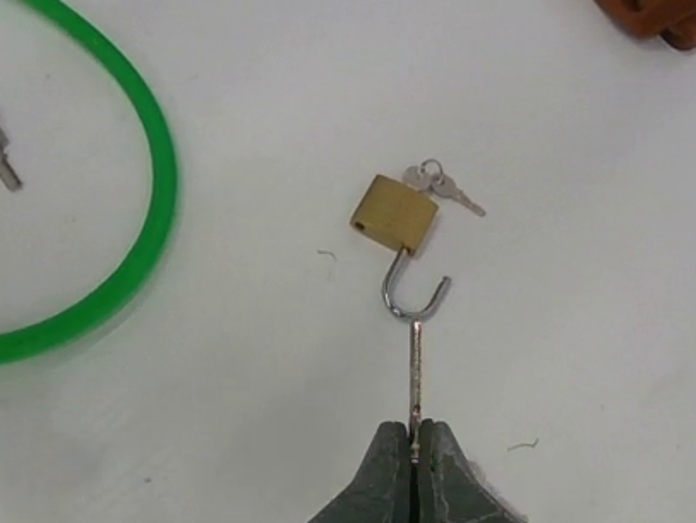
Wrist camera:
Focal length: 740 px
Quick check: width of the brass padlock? 3.7 centimeters
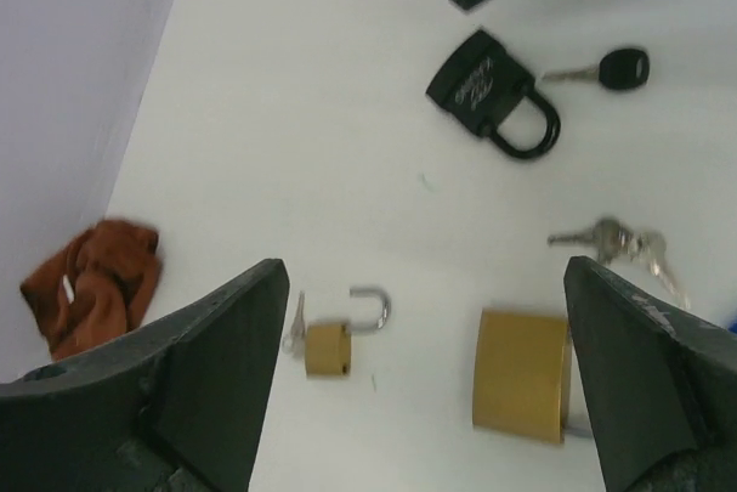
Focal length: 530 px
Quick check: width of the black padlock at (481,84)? 4.9 centimeters
